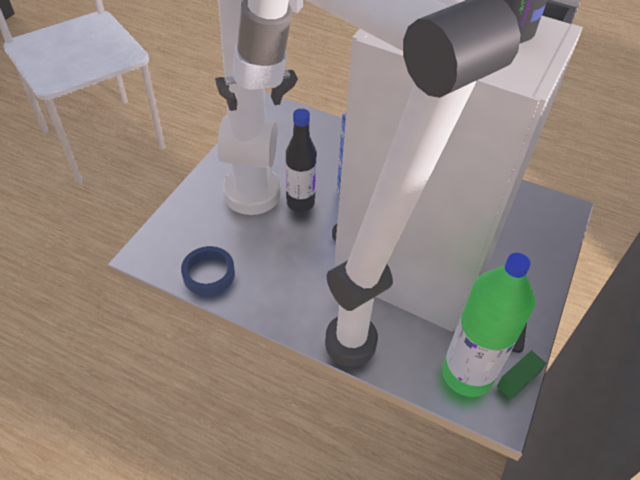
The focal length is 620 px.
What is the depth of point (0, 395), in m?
1.99
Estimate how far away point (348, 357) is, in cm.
103.1
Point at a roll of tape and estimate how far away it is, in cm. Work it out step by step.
Location: (212, 286)
Edges: (181, 271), (234, 271)
Apparent size = 234 - 181 = 53 px
Physical size ≈ 9.7 cm
Distance = focal length · physical size / apparent size = 620 · 9.7 / 53 = 113.5 cm
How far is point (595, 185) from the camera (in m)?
2.67
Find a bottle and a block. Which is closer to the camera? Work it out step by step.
Bottle: pixel (489, 327), depth ≈ 87.0 cm
Block: pixel (521, 374), depth ≈ 101.9 cm
Comparison: 87.0 < 101.9
Answer: bottle
